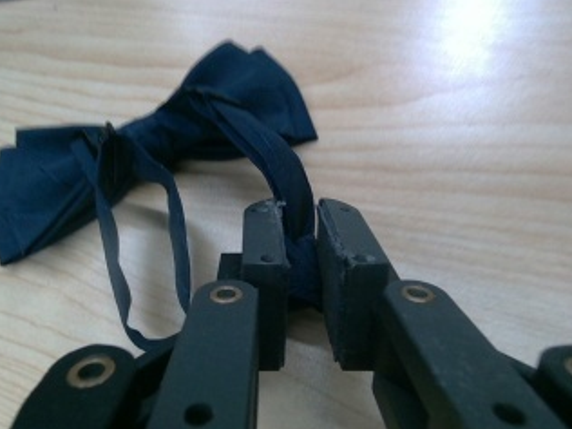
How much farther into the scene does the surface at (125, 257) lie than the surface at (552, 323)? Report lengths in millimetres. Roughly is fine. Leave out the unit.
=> 23
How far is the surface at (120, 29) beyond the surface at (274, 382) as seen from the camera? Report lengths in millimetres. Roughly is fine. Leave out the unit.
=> 93
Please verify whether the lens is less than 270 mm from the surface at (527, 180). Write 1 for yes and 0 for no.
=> 1
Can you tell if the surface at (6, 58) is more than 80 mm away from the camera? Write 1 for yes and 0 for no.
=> 1
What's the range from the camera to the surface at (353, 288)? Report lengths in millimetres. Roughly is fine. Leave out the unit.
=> 75
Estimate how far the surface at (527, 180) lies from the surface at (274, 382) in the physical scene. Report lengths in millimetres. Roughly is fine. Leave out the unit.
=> 100
